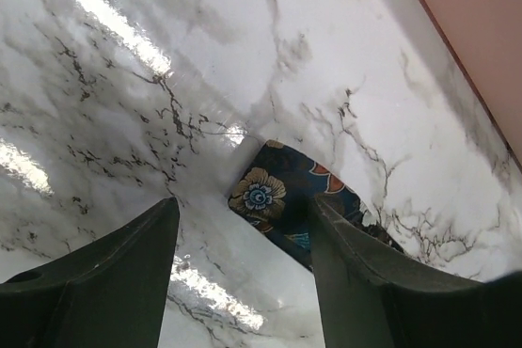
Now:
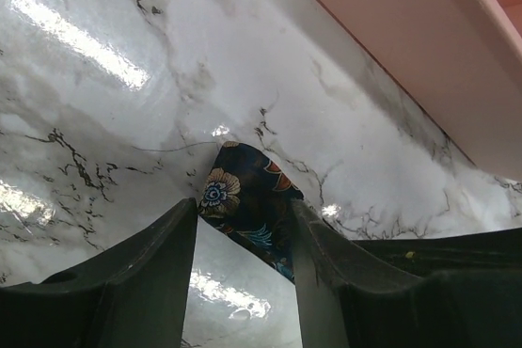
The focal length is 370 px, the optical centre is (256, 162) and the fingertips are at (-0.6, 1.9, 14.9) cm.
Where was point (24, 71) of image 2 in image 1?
[145, 10]
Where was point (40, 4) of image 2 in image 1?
out of view
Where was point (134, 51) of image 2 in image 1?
[244, 10]
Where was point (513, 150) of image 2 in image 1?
out of view
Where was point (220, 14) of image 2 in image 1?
out of view
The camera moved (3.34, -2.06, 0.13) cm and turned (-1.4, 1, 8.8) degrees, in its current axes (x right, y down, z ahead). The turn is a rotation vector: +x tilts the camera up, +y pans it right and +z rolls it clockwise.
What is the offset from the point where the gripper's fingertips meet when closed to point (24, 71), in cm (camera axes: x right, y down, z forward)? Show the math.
In image 1: (145, 10)
Lens distortion: small
With the camera's turn undone = (145, 10) rotated by (1.4, -1, -8.8) degrees = (114, 18)
Shift in x = 114 − 24 = 90 px
Pixels from centre = 114 − 256 = -142 px
Depth = (focal length × move right − pixels from centre × move ahead) ÷ shift = (370 × 3.34 − (-142) × 0.13) ÷ 90 = (1235.8 − (-18.46)) ÷ 90 = 1254.26 ÷ 90 = 13.9 cm
Right of the camera = (x − centre x) × depth ÷ focal length = (24 − 256) × 13.9 ÷ 370 = -8.7 cm
Down from the camera = (y − centre y) × depth ÷ focal length = (71 − 162) × 13.9 ÷ 370 = -3.4 cm
From the fingertips = (right, down, depth) − fingertips = (-8.7, -3.4, 13.9) − (-0.6, 1.9, 14.9) = (-8.1, -5.3, -1.0) cm
Between the fingers? no
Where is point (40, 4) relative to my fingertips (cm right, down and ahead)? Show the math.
In image 1: out of view, so can't triangulate
Depth ≈ 13.8 cm
Right of the camera ≈ -8.2 cm
Down from the camera ≈ -6.0 cm
From the fingertips = (right, down, depth) − fingertips = (-8.2, -6.0, 13.8) − (-0.6, 1.9, 14.9) = (-7.6, -7.9, -1.1) cm
Between the fingers? no
